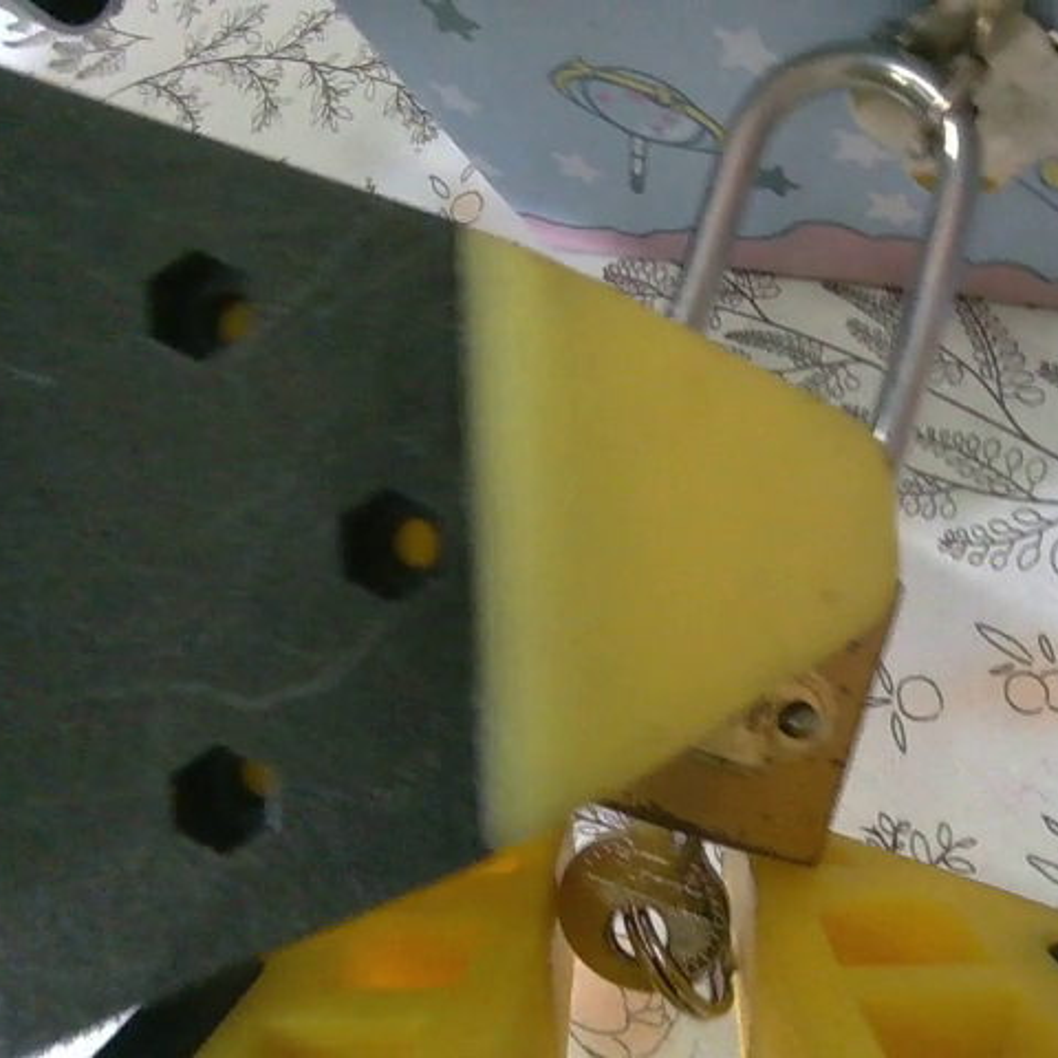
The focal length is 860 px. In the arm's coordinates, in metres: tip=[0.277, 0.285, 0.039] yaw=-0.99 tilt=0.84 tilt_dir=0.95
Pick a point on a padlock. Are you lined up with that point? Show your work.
Padlock: pixel (779, 761)
Going straight down, the gripper lands at: (652, 856)
Error right in the picture ≈ 0.019 m
Error up in the picture ≈ 0.008 m
Picture right, in the arm's axes = (cos(yaw), sin(yaw)) = (cos(-0.99), sin(-0.99)) = (0.549, -0.836)
Picture up, in the arm's axes = (-sin(yaw), cos(yaw)) = (0.836, 0.549)
Move = error right × picture right + error up × picture up = 0.019 × (0.549, -0.836) + 0.008 × (0.836, 0.549) = (0.017, -0.011) m
Goal = tip + move = (0.277, 0.285) + (0.017, -0.011) = (0.294, 0.274) m
Length of the move = √(0.017² + (-0.011)²) = 0.02025 m
Lined up (within 0.02 m)? 0.02025 ≥ 0.02, so no
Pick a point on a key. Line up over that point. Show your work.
Key: pixel (640, 909)
Going straight down, the gripper lands at: (652, 856)
Error right in the picture ≈ 0.003 m
Error up in the picture ≈ -0.004 m
Picture right, in the arm's axes = (cos(yaw), sin(yaw)) = (cos(-0.99), sin(-0.99)) = (0.549, -0.836)
Picture up, in the arm's axes = (-sin(yaw), cos(yaw)) = (0.836, 0.549)
Move = error right × picture right + error up × picture up = 0.003 × (0.549, -0.836) + (-0.004) × (0.836, 0.549) = (-0.002, -0.005) m
Goal = tip + move = (0.277, 0.285) + (-0.002, -0.005) = (0.275, 0.280) m
Length of the move = √((-0.002)² + (-0.005)²) = 0.005 m
Lined up before moving (within 0.02 m)? 0.005 < 0.02, so yes
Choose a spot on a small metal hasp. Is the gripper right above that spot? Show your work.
Small metal hasp: pixel (988, 56)
Going straight down, the gripper lands at: (652, 856)
Error right in the picture ≈ 0.044 m
Error up in the picture ≈ 0.068 m
Picture right, in the arm's axes = (cos(yaw), sin(yaw)) = (cos(-0.99), sin(-0.99)) = (0.549, -0.836)
Picture up, in the arm's axes = (-sin(yaw), cos(yaw)) = (0.836, 0.549)
Move = error right × picture right + error up × picture up = 0.044 × (0.549, -0.836) + 0.068 × (0.836, 0.549) = (0.081, 0.001) m
Goal = tip + move = (0.277, 0.285) + (0.081, 0.001) = (0.358, 0.286) m
Length of the move = √(0.081² + 0.001²) = 0.081 m
Lined up (within 0.02 m)? 0.081 ≥ 0.02, so no
